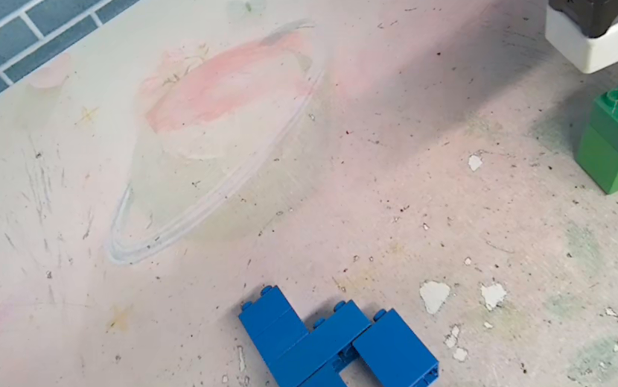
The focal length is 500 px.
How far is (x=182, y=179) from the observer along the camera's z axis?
0.42m

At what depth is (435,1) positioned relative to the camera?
449 mm

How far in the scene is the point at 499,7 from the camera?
0.43 meters

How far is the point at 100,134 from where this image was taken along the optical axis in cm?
46.7

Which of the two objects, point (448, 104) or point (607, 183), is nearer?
point (607, 183)

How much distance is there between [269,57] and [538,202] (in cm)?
25.7

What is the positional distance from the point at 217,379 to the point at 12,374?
166 mm

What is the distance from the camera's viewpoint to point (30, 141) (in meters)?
0.49

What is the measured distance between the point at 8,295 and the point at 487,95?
41.3 centimetres

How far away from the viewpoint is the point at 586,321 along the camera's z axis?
0.30 meters

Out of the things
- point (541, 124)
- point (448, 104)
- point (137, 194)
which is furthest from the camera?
point (137, 194)

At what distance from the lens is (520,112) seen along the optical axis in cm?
37.6

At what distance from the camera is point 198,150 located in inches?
17.00

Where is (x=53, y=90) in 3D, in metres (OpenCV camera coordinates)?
(-0.271, -0.101, 0.514)

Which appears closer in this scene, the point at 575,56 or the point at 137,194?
the point at 575,56

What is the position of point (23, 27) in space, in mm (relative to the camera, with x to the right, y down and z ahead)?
(-314, -169, 530)

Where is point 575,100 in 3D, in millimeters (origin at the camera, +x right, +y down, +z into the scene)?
(191, -63, 371)

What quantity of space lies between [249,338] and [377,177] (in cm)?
14.1

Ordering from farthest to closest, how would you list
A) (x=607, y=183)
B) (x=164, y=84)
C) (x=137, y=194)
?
(x=164, y=84) > (x=137, y=194) > (x=607, y=183)

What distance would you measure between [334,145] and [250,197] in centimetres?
7.7

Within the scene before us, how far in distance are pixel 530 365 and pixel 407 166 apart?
146mm

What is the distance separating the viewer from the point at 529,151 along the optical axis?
360 millimetres

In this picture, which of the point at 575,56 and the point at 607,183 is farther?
the point at 607,183
